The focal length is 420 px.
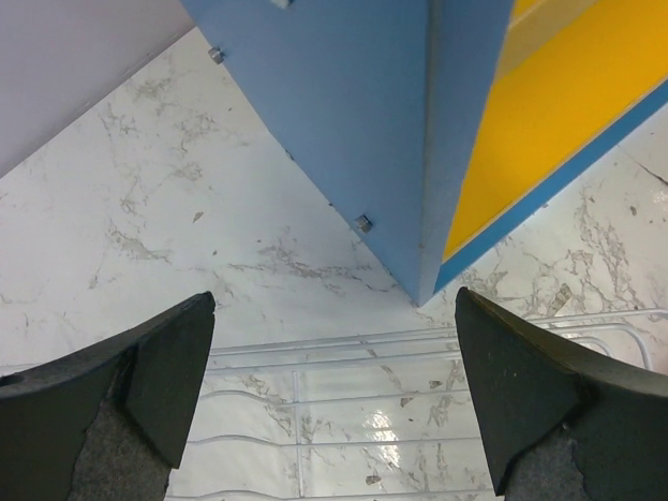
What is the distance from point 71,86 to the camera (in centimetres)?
39.2

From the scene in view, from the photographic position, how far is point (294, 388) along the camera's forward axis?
317mm

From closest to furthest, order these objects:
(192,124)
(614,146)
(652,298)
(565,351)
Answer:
(565,351), (652,298), (614,146), (192,124)

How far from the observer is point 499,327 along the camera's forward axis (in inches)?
4.26

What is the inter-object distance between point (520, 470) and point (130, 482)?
0.09 m

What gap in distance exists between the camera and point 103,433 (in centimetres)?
8.1

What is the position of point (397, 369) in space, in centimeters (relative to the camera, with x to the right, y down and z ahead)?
(4.6, 8.7, 30.6)

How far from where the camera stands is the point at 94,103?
1.374 feet

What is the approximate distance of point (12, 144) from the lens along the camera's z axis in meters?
0.40

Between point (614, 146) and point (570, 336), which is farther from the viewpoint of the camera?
point (614, 146)

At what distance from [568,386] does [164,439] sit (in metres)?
0.10

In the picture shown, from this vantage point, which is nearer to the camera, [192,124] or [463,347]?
[463,347]

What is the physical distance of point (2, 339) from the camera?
37.5 centimetres

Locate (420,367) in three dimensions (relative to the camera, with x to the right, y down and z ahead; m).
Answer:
(0.063, 0.085, 0.303)

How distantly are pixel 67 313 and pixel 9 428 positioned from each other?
36.5cm

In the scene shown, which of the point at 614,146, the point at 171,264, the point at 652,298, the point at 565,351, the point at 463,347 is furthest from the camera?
the point at 171,264

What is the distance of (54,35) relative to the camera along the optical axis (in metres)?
0.35

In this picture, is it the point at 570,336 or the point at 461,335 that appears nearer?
the point at 461,335

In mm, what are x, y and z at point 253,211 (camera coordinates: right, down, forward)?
(-68, -33, 356)

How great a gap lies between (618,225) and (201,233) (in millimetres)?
325

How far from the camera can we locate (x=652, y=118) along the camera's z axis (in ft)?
1.01

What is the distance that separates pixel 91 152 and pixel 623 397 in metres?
0.45

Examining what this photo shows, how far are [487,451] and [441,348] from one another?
189 mm
